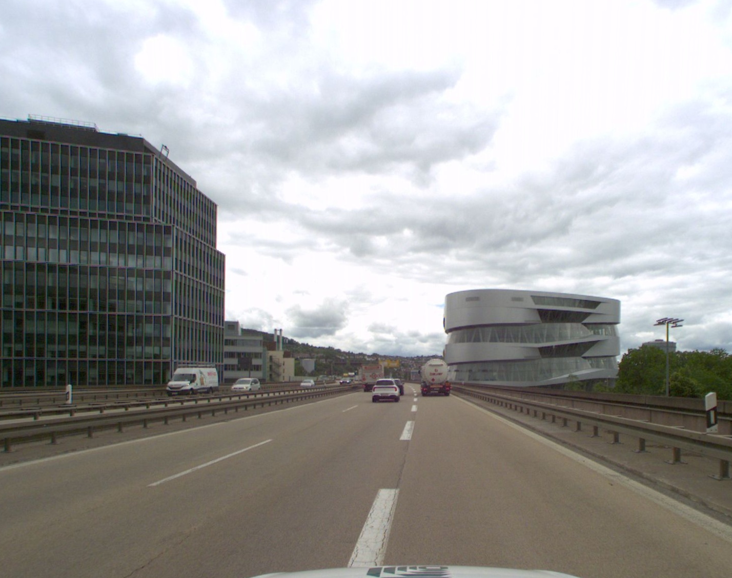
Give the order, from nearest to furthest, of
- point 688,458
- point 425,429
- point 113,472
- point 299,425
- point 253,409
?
point 688,458
point 113,472
point 425,429
point 299,425
point 253,409

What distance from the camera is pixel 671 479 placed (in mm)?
6392

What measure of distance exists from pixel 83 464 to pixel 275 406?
19275 mm

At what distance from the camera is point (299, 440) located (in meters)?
12.5

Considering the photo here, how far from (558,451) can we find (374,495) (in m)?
5.03

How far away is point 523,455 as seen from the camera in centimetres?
922

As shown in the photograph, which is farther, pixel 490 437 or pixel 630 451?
pixel 490 437

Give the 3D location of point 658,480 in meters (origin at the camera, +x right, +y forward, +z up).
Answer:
(4.18, 6.45, -2.66)

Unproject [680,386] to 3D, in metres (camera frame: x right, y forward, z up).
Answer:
(40.72, 60.26, -12.19)

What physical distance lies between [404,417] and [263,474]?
12.2 m

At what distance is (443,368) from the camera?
43271 mm

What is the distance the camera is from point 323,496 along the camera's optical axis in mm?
6299

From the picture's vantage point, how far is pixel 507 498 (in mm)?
5870

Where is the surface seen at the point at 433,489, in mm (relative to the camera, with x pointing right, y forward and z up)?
(957, 6542, -2739)

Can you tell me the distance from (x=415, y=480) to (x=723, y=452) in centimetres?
416

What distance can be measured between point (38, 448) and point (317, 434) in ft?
21.7

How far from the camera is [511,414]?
18.7 metres

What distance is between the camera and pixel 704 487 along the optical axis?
230 inches

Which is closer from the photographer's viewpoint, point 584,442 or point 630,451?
point 630,451

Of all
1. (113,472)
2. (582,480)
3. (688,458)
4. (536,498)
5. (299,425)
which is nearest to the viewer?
(536,498)

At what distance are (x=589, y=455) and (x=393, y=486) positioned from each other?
15.1ft

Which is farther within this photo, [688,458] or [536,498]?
[688,458]

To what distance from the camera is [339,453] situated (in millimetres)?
10173
